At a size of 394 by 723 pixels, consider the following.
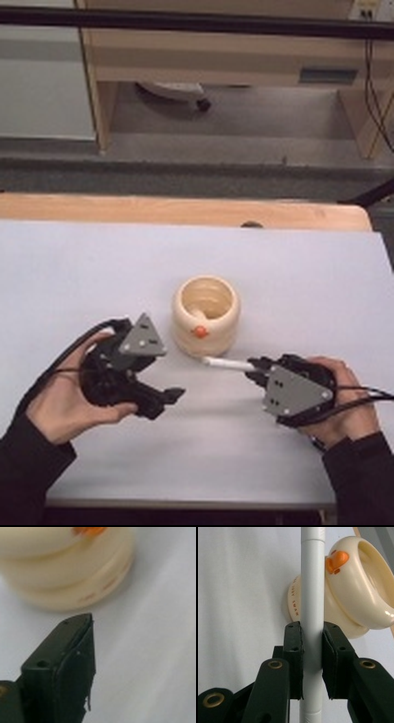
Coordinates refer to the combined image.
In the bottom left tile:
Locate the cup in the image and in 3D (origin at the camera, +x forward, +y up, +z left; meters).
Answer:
[33,530], at (0.144, 0.045, 0.030)

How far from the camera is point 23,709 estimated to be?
0.07 metres

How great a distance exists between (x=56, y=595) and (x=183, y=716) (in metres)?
0.11

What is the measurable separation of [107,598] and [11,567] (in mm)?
77

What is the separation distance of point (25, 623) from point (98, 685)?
0.07 meters

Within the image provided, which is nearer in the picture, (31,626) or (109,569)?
(109,569)

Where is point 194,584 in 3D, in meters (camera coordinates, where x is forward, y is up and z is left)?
(0.215, 0.031, -0.074)

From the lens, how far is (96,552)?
6.92 inches

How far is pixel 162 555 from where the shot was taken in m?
0.23

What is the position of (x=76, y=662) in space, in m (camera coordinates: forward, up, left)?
(0.086, -0.011, 0.006)

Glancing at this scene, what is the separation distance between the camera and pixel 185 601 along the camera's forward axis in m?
0.21

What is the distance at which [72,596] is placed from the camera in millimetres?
201

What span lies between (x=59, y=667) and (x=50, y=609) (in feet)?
0.48

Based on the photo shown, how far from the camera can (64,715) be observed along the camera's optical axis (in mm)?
78

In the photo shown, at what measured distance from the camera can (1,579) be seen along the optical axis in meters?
0.25

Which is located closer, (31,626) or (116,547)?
(116,547)

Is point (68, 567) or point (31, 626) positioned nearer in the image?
point (68, 567)

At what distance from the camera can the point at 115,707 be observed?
192 millimetres
